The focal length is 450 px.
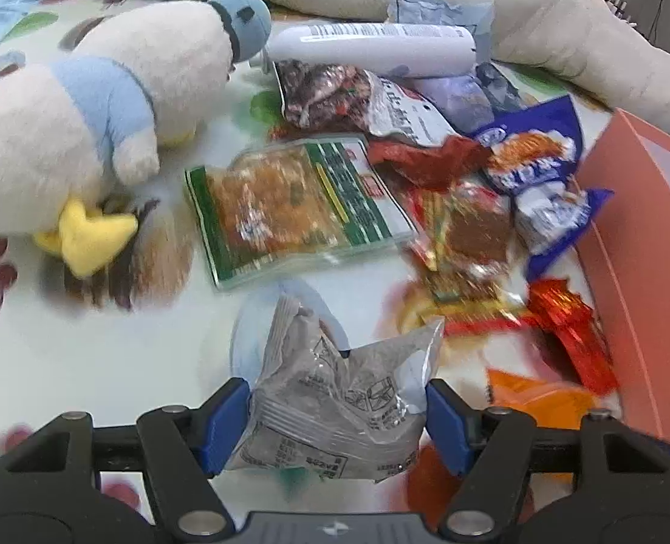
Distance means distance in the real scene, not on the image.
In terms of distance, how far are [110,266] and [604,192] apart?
371mm

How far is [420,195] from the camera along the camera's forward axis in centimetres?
36.3

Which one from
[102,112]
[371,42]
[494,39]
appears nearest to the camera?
[102,112]

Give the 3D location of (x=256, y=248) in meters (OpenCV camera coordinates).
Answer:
(-0.050, -0.015, 0.283)

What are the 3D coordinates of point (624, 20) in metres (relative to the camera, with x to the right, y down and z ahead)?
(1.312, -1.159, 1.522)

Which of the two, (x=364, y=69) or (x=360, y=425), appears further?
(x=364, y=69)

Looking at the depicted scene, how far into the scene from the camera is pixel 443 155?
0.345 m

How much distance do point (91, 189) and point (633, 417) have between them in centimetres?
39.1

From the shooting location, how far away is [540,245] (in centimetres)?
33.7

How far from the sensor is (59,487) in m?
0.060

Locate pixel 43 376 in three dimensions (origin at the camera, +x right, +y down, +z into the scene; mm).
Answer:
(-158, 55, 205)

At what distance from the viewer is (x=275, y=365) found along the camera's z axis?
0.148 m

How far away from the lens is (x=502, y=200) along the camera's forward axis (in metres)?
0.364

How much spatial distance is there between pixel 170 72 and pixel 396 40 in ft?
0.804

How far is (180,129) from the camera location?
292 millimetres

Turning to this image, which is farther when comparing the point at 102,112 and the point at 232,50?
the point at 232,50

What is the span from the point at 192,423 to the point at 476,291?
0.257m

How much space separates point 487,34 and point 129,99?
1.447ft

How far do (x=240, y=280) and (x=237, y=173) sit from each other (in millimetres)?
77

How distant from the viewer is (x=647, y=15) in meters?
1.461

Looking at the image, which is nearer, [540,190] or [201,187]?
[201,187]

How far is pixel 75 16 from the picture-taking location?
430mm

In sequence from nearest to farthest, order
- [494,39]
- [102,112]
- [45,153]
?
[45,153]
[102,112]
[494,39]
